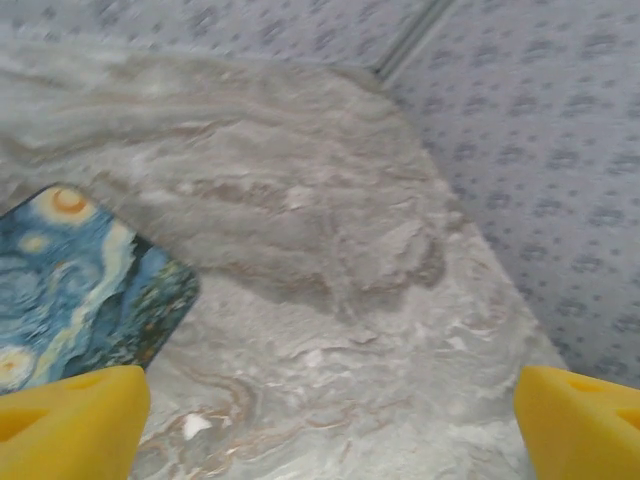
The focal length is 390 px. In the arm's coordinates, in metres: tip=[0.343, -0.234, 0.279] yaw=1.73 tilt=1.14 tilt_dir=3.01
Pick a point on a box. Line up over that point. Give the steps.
Box: pixel (80, 290)
Spot straight below the gripper: (134, 469)
Gap right in the image: about -0.069 m
Gap up in the image: about 0.091 m
Image right, in the arm's axes = (cos(yaw), sin(yaw)) = (cos(1.73), sin(1.73)) = (-0.159, 0.987)
Image up, in the arm's axes = (-sin(yaw), cos(yaw)) = (-0.987, -0.159)
Move = gap right * image right + gap up * image up = -0.069 * (-0.159, 0.987) + 0.091 * (-0.987, -0.159) = (-0.079, -0.083) m
Goal = tip + move = (0.343, -0.234) + (-0.079, -0.083) = (0.264, -0.317) m
Length of the move = sqrt((-0.079)^2 + (-0.083)^2) = 0.115 m
Lined up before moving (within 0.02 m)? 0.115 >= 0.02, so no
